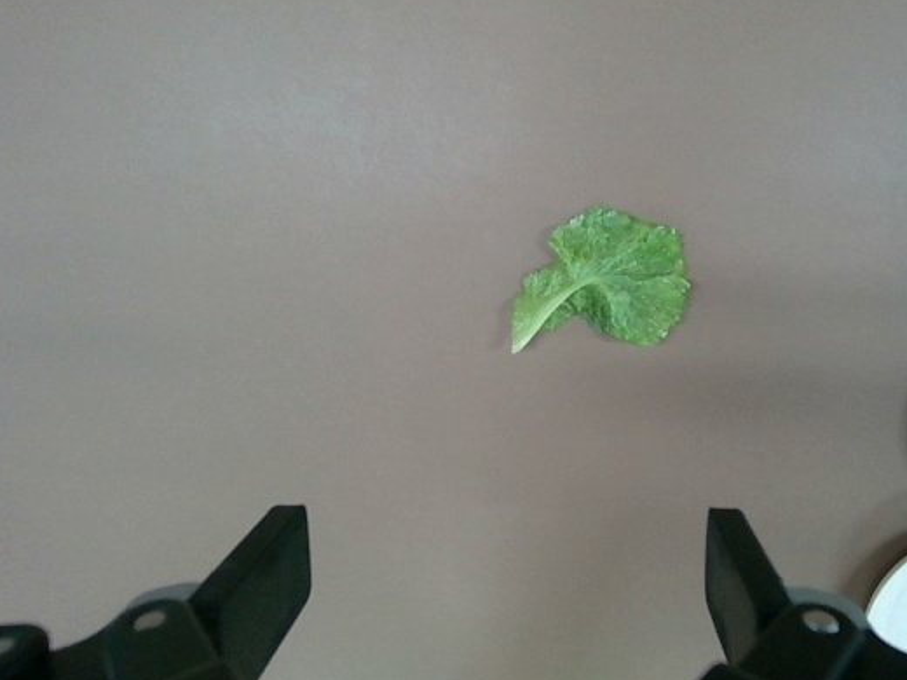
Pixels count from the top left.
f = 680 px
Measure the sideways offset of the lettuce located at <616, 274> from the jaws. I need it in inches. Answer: 2.7 to the right
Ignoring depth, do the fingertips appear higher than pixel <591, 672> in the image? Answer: yes
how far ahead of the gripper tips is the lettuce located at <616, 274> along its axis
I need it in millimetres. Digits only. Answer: 429
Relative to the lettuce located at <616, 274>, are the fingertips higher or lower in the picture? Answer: lower
